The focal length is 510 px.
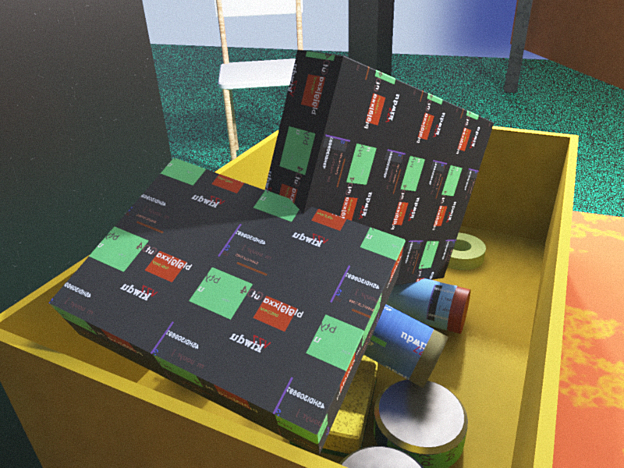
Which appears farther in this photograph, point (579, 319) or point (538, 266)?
point (538, 266)

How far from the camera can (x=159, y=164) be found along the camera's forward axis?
1.083 metres

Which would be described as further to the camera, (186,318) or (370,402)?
(370,402)

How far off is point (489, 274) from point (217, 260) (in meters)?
0.453

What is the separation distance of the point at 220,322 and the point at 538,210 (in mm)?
574

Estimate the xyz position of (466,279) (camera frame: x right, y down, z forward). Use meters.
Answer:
(0.213, 0.063, 0.697)

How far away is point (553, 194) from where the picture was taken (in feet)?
2.409

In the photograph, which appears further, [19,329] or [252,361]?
[19,329]

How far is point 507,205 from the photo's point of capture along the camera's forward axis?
772 mm

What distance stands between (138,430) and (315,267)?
166 millimetres

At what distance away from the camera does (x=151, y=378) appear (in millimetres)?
559

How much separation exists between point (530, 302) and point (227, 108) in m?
1.884

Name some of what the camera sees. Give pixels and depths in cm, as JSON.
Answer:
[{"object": "can", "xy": [421, 423], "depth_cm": 45.6}, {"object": "box", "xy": [378, 157], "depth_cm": 46.1}]

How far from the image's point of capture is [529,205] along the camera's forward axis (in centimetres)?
75.7

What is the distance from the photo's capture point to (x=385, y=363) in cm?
48.0

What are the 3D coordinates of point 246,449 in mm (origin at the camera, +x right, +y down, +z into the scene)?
(-38, 126, 295)

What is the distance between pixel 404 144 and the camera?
0.486 metres

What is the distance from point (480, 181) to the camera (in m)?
0.772
